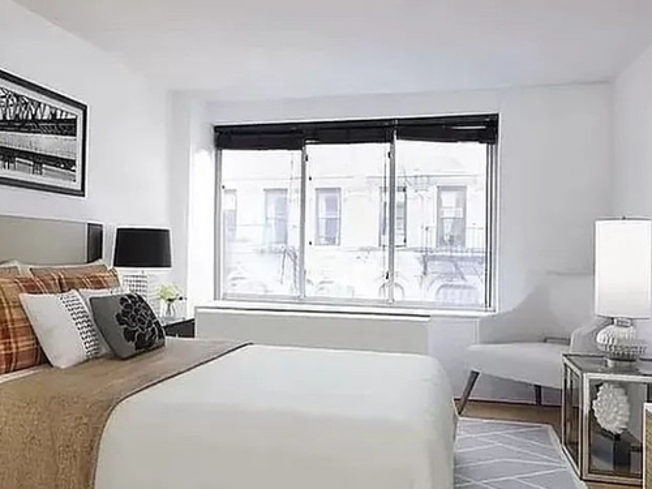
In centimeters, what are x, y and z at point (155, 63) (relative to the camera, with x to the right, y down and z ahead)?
(-117, -124, 506)

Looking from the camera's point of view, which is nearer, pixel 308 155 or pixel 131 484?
pixel 131 484

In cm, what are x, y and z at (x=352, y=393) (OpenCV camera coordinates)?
(9, 54, 270)

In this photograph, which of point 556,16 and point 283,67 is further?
point 283,67

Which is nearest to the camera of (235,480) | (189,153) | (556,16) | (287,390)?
(235,480)

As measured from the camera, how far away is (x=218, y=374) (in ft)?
9.78

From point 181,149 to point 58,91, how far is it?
173cm

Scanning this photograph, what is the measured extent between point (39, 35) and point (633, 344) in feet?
11.9

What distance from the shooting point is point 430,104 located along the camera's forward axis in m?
6.08

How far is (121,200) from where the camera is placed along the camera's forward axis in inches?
200

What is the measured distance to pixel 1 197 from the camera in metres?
3.79

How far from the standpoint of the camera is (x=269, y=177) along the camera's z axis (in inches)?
254

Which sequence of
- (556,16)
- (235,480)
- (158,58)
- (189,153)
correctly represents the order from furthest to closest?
(189,153), (158,58), (556,16), (235,480)

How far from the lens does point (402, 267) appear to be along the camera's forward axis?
6198mm

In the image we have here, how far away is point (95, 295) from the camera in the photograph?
354 cm

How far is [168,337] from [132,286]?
1.94ft

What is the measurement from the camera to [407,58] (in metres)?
4.93

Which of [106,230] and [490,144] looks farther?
[490,144]

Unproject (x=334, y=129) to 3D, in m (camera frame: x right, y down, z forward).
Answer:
(0.06, -0.96, 6.26)

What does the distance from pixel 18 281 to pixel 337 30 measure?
89.4 inches

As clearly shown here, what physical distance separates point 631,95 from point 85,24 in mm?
3538

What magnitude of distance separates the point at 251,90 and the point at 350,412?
159 inches

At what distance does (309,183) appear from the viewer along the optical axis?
20.9 ft
